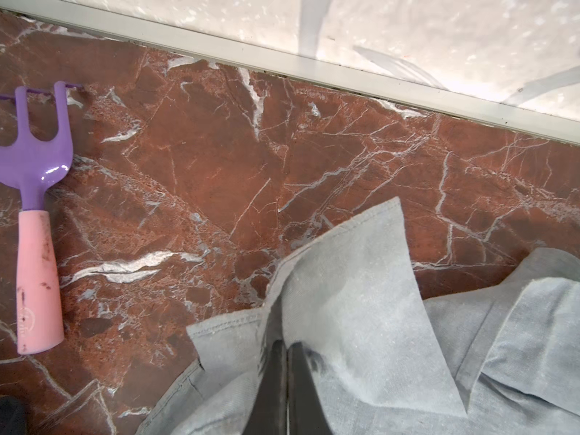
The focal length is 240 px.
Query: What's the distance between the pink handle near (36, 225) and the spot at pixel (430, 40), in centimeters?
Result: 34.7cm
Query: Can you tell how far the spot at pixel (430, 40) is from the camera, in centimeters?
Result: 20.0cm
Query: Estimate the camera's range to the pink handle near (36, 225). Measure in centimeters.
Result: 19.3cm
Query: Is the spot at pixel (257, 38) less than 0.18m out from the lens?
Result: no
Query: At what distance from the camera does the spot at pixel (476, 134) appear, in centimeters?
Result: 21.8cm
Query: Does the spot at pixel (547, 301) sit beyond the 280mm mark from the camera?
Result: no
